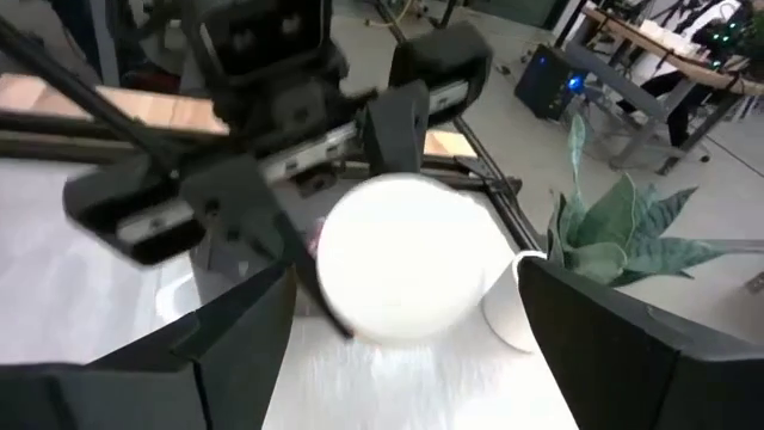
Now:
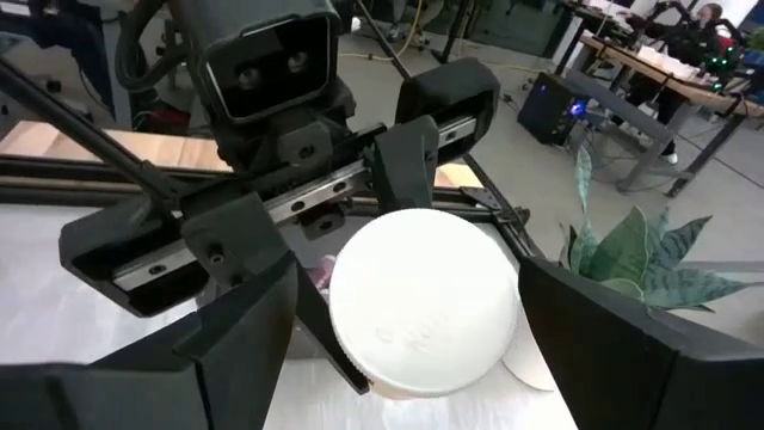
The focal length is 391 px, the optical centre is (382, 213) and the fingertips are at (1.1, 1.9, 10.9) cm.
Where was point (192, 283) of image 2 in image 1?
[189, 238]
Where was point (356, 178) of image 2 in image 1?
[348, 142]
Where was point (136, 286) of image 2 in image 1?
[137, 237]
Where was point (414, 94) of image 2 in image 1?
[407, 59]
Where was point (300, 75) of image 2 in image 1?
[294, 37]
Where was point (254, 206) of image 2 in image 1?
[250, 168]
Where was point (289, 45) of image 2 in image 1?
[283, 7]
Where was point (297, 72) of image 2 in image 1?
[291, 33]
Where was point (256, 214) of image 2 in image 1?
[251, 176]
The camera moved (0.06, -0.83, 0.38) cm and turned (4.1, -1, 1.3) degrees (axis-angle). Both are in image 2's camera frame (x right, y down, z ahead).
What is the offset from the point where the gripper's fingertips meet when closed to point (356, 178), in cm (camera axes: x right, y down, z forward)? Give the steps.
Match in image 1: (348, 142)
Lens distortion: small
With the camera's turn undone = (348, 142) rotated by (-4.1, 1, -1.3) degrees = (354, 171)
Shift in y = 171 - 178 = -7 px, too small to triangulate
Estimated depth ~ 17.4 cm
Right of the camera = (x - centre x) * depth / focal length = (356 - 382) * 17.4 / 391 = -1.2 cm
Down from the camera = (y - centre y) * depth / focal length = (178 - 213) * 17.4 / 391 = -1.6 cm
Offset = (right, down, depth) - fingertips = (-1.2, -1.6, 17.4) - (1.1, 1.9, 10.9) = (-2.3, -3.5, 6.5) cm
Would closing now pinch that exact spot? no
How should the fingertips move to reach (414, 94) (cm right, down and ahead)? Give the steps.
Match in image 1: (407, 59)
Lens distortion: small
With the camera's turn undone = (407, 59) rotated by (-4.1, 1, -1.3) degrees = (410, 90)
Shift in x = 410 - 414 = -4 px, too small to triangulate
Estimated depth ~ 16.6 cm
Right of the camera = (x - centre x) * depth / focal length = (414 - 382) * 16.6 / 391 = 1.4 cm
Down from the camera = (y - centre y) * depth / focal length = (94 - 213) * 16.6 / 391 = -5.1 cm
Offset = (right, down, depth) - fingertips = (1.4, -5.1, 16.6) - (1.1, 1.9, 10.9) = (0.3, -7.0, 5.7) cm
Would closing now pinch that exact spot? no
